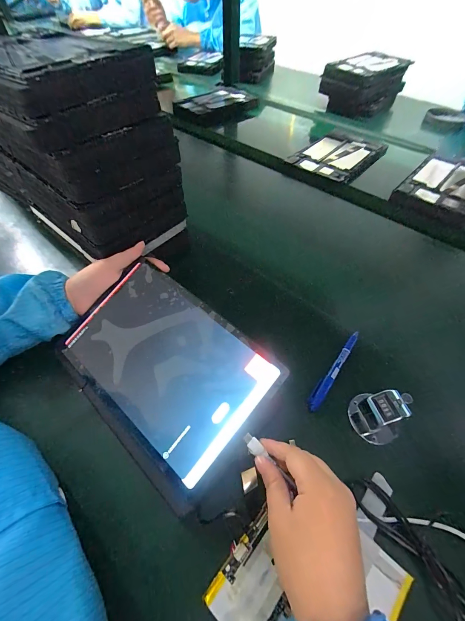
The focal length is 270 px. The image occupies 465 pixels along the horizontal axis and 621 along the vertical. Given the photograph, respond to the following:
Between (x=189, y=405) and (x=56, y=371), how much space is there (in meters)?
0.199

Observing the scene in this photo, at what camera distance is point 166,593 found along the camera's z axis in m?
0.234

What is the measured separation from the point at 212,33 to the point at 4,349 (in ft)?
4.809

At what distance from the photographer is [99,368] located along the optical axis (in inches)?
12.43

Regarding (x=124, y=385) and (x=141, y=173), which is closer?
(x=124, y=385)

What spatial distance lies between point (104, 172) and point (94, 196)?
3.2cm

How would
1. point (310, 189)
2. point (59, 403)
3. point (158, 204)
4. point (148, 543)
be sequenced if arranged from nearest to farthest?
point (148, 543)
point (59, 403)
point (158, 204)
point (310, 189)

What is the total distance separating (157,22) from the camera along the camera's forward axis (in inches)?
51.50

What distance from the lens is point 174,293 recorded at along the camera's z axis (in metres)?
0.327

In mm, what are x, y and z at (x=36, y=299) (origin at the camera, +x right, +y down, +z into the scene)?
(-229, -13, 319)

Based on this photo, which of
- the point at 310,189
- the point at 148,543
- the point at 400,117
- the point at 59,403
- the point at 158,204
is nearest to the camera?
the point at 148,543

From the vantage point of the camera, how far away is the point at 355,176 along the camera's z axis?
64.0 cm

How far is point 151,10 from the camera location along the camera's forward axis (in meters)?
1.284

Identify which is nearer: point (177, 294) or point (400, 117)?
point (177, 294)

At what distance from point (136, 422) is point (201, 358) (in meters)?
0.095

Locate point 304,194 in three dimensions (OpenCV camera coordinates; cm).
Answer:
(16.6, -26.6, 62.9)

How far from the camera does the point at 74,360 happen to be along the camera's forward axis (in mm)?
327

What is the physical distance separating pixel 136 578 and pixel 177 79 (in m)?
1.522

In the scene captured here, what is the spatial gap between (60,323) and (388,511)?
411 mm

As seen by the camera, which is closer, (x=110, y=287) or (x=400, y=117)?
(x=110, y=287)

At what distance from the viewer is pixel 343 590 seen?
16.6cm

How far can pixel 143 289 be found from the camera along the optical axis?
34.0 cm

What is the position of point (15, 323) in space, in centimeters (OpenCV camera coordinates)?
(-24.7, 1.5, 31.2)
